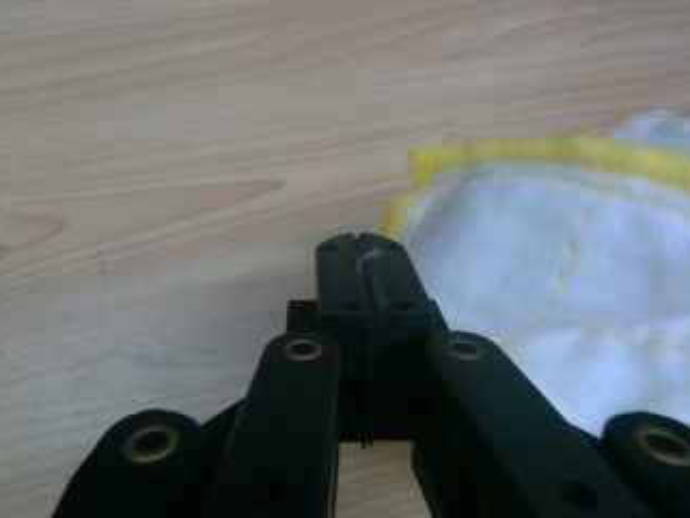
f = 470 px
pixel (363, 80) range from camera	7.9 in.
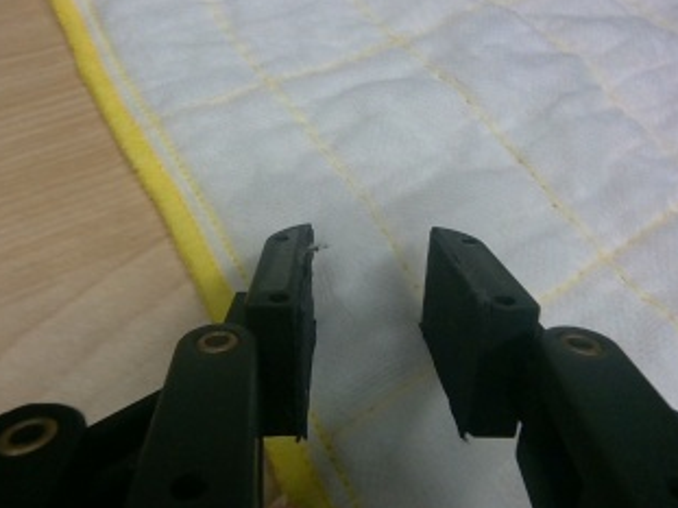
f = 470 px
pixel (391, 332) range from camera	3.8 in.
